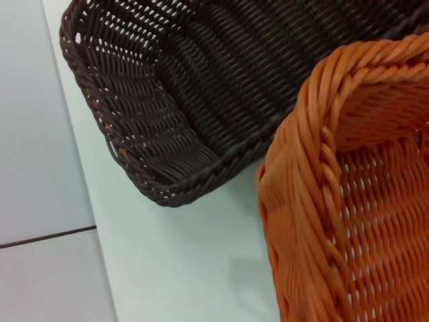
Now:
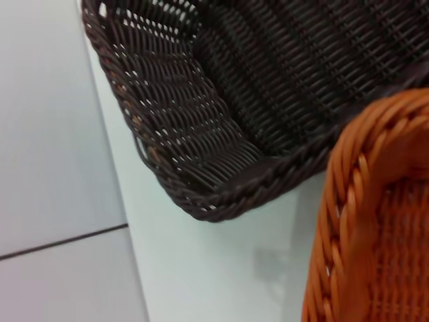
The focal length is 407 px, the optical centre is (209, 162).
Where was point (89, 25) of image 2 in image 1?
[66, 50]
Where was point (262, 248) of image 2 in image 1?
[218, 237]
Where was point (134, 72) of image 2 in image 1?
[106, 88]
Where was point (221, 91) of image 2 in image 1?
[180, 105]
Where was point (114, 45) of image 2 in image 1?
[89, 67]
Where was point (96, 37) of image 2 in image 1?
[72, 60]
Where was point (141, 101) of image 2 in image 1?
[112, 112]
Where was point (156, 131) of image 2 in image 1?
[126, 137]
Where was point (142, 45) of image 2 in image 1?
[112, 67]
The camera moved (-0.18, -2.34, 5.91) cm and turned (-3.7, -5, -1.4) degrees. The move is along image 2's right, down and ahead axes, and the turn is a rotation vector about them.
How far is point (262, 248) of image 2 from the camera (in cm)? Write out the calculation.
Match in image 1: (218, 237)
Lens distortion: small
With the camera's turn undone = (218, 237) rotated by (3.7, 5, 1.4) degrees = (252, 211)
Parallax in y = 211 - 248 = -37 px
Pixels from centre = 211 - 162 = 49 px
Depth = (focal length · move down - pixels from centre · move ahead) / parallax = (407 · (-2.34) - 49 · 5.91) / (-37) = (-952.38 - 289.59) / (-37) = -1241.97 / (-37) = 33.6 cm
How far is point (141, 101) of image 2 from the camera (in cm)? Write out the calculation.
Match in image 1: (112, 112)
Lens distortion: small
With the camera's turn undone = (112, 112) rotated by (3.7, 5, 1.4) degrees = (150, 84)
Parallax in y = 84 - 101 = -17 px
Pixels from centre = 84 - 162 = -78 px
Depth = (focal length · move down - pixels from centre · move ahead) / parallax = (407 · (-2.34) - (-78) · 5.91) / (-17) = (-952.38 - (-460.98)) / (-17) = -491.4 / (-17) = 28.9 cm
